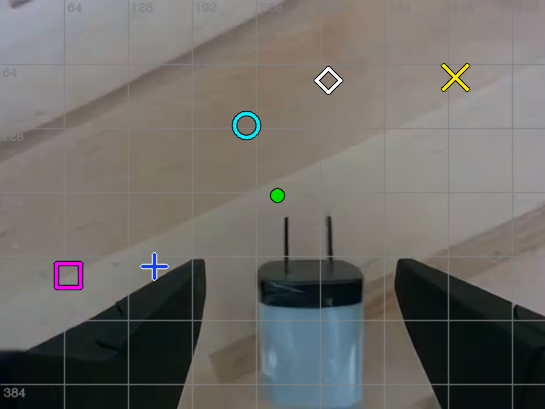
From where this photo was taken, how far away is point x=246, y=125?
Its depth is about 11.1 centimeters.
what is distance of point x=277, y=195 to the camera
11.2 centimeters.
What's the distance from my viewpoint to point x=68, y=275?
About 11.3 centimeters from the camera.
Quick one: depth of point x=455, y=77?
It's about 11.0 centimeters away.
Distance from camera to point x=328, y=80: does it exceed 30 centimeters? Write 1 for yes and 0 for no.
0
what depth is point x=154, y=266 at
It's about 11.3 centimeters away.
